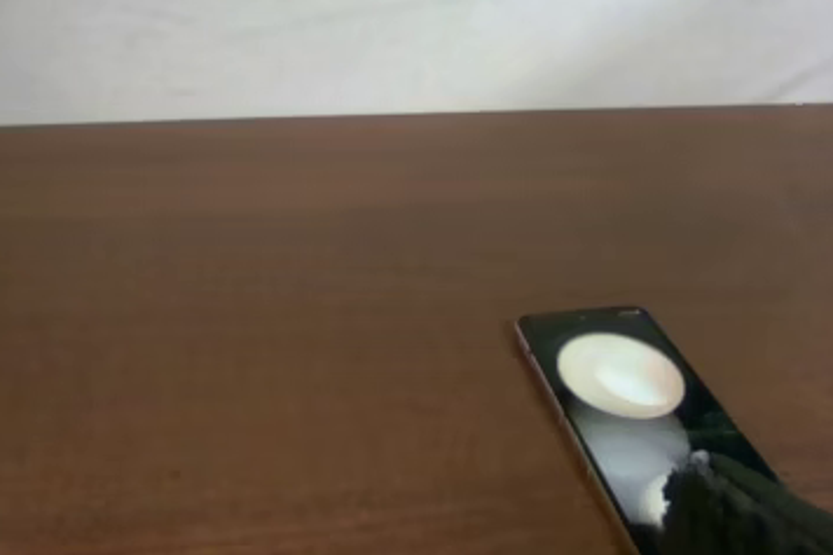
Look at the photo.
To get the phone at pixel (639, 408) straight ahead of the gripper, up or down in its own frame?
down

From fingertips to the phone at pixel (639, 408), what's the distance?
27.4 centimeters

